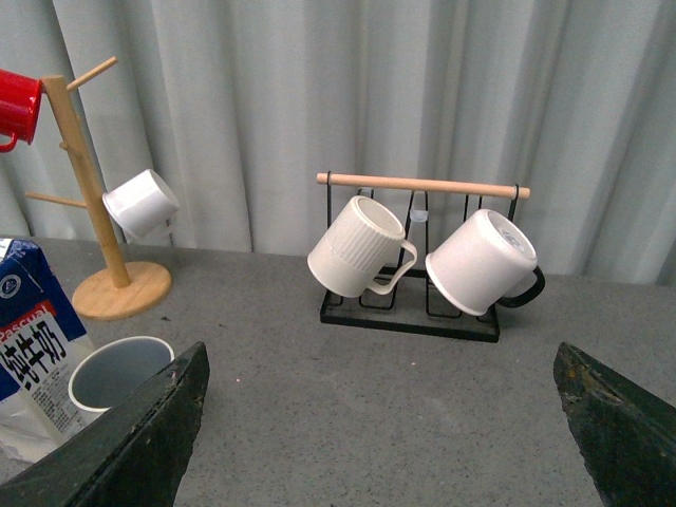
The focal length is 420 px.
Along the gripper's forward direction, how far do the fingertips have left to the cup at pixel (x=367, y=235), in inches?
Along the gripper's pointing direction, the cup at pixel (x=367, y=235) lies ahead of the fingertips by 13.0 inches.
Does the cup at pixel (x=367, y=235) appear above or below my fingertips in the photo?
In the photo, the cup at pixel (x=367, y=235) is above the fingertips.
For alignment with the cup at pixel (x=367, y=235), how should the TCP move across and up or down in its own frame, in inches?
Aligning the claw with the cup at pixel (x=367, y=235) in the tool frame takes 0.8 inches right and 5.4 inches down.
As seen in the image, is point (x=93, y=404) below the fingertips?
Yes.
